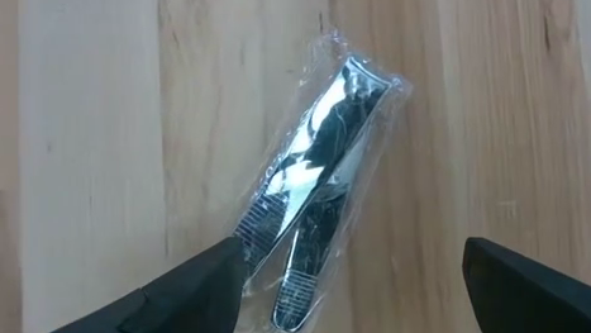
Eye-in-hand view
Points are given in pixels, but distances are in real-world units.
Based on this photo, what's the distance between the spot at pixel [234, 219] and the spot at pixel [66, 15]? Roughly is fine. Close to 8 centimetres.
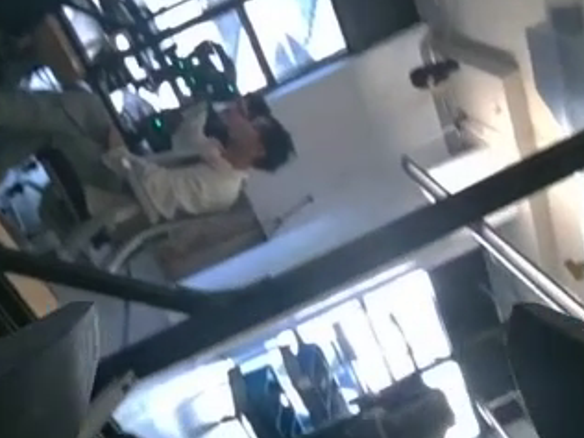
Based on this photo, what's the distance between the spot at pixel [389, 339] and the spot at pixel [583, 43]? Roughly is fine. Close to 291 centimetres.
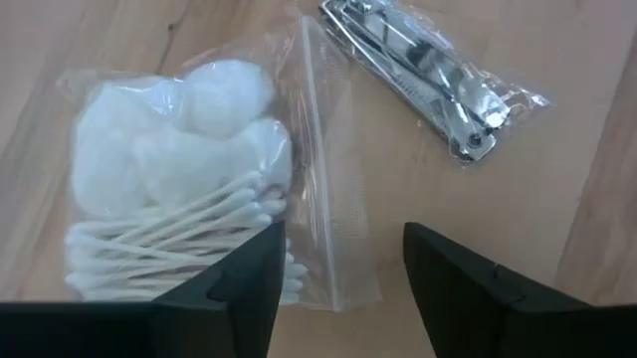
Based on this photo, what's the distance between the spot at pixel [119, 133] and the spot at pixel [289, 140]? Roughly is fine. Close to 6 centimetres.
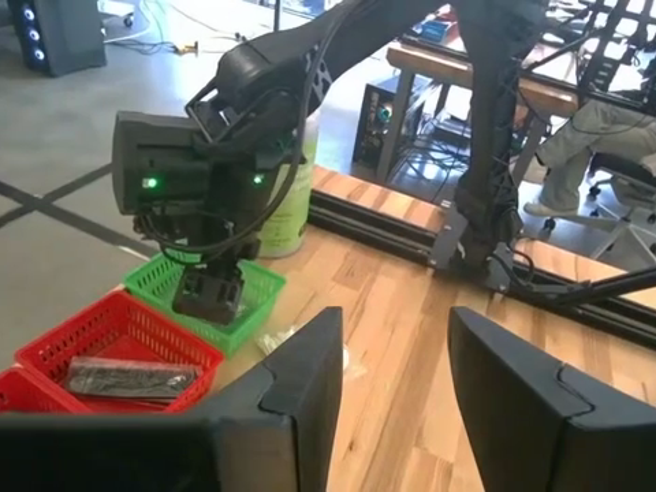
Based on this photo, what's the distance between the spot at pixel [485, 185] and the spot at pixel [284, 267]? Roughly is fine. Close to 30 centimetres.
